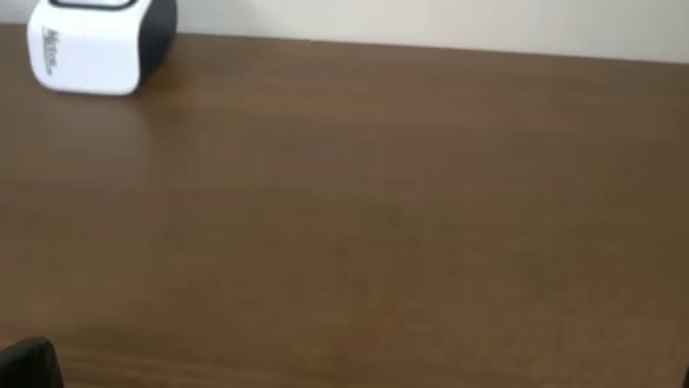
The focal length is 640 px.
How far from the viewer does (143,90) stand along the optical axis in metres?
0.523

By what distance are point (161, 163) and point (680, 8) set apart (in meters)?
0.470

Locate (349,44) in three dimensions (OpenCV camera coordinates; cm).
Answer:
(0.5, -14.4, 60.8)

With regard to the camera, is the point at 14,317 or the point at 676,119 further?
the point at 676,119

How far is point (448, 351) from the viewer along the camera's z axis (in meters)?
0.310

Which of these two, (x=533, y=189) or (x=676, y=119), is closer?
(x=533, y=189)

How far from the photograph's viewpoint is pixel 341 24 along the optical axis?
605mm

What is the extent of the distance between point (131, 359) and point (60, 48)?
29.2cm

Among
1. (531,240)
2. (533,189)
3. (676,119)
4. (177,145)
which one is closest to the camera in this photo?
(531,240)

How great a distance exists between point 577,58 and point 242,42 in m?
0.318

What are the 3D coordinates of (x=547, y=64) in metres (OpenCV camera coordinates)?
(0.188, -0.120, 0.578)

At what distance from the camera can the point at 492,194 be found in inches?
16.31

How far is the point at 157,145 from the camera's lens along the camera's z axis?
0.456 metres

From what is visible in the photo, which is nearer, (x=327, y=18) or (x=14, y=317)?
(x=14, y=317)

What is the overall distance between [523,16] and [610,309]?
0.337 meters

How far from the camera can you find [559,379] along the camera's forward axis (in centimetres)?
29.7

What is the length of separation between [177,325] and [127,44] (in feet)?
0.842

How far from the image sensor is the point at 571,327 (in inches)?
12.72

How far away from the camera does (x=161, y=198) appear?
0.406 metres

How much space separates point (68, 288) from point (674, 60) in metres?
0.548

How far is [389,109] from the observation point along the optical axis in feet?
1.658

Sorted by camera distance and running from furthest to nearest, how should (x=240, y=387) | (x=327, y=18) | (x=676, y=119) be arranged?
1. (x=327, y=18)
2. (x=676, y=119)
3. (x=240, y=387)

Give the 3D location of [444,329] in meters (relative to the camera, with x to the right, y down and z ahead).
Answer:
(0.050, 0.066, 0.321)
